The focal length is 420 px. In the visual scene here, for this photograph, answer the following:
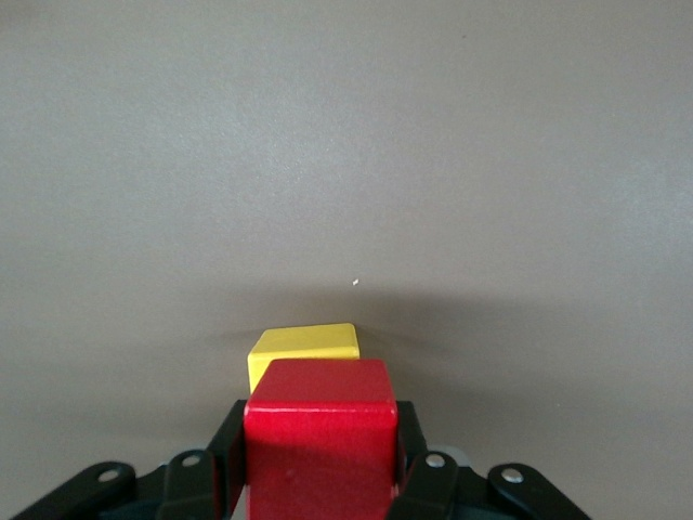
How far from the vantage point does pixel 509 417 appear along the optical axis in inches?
9.53

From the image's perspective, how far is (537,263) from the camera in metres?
0.23

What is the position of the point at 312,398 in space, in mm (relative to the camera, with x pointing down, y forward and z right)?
(45, 140, -13)

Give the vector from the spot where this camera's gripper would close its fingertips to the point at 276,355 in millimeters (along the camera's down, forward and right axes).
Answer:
(-22, 19, -22)

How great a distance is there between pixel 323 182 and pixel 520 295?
0.415 ft

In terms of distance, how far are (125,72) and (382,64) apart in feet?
0.44

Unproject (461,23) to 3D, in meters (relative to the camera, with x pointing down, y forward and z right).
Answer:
(-0.128, 0.220, 0.059)

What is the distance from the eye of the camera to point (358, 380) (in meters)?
0.16

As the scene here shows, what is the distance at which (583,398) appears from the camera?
243mm

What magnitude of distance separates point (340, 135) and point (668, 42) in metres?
0.18

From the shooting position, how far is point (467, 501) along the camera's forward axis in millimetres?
105

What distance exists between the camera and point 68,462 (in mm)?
235

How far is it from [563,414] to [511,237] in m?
0.11

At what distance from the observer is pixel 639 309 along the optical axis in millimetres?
239

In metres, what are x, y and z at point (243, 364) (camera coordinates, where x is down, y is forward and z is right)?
(0.056, 0.234, -0.060)

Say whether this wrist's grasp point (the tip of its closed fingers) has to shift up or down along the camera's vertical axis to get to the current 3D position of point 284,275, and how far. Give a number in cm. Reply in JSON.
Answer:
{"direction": "up", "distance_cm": 5.6}

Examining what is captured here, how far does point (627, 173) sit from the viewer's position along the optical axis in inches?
9.11

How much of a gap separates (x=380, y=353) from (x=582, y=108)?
17.4 centimetres

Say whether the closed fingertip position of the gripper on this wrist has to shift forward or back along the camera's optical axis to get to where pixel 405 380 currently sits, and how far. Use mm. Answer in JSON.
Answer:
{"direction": "forward", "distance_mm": 73}

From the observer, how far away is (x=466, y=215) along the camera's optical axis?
230 millimetres

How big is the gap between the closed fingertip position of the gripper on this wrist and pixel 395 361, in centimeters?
8.1

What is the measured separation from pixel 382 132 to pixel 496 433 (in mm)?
183
